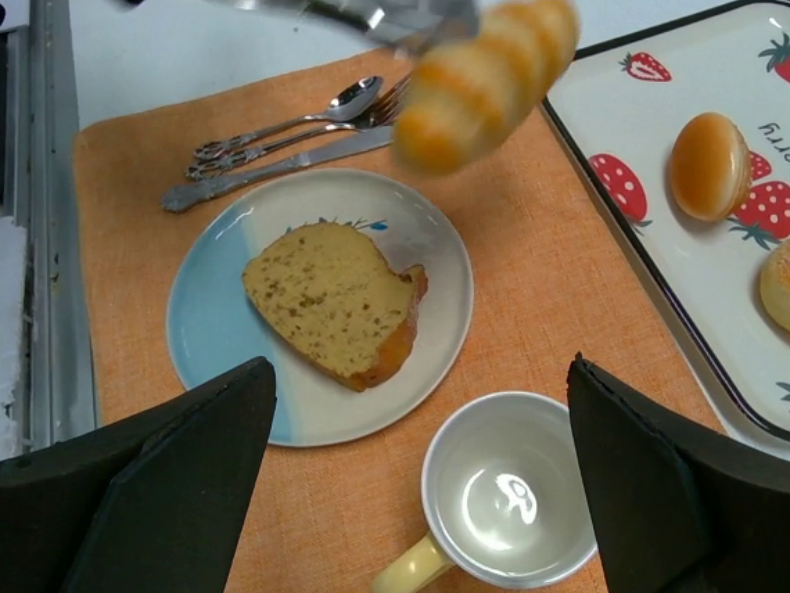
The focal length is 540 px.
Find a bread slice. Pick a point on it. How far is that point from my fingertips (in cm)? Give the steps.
Where the fingertips would meet: pixel (420, 372), depth ≈ 14.9 cm
Bread slice: pixel (325, 288), depth ≈ 35.2 cm
Forward = object depth - fingertip depth = 35.2 - 14.9 = 20.3 cm
Right of the fingertips ≈ -7.1 cm
Down from the fingertips ≈ -3.1 cm
Distance = √(forward² + right² + down²) = √(20.3² + (-7.1)² + (-3.1)²) = 21.7 cm
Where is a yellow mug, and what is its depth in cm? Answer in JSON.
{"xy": [503, 496], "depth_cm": 31.3}
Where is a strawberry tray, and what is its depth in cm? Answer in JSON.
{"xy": [756, 60], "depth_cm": 47.2}
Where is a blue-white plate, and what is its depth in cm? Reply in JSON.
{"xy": [216, 330], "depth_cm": 36.9}
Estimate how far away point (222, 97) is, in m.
0.462
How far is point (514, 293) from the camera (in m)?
0.376
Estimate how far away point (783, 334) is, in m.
0.362
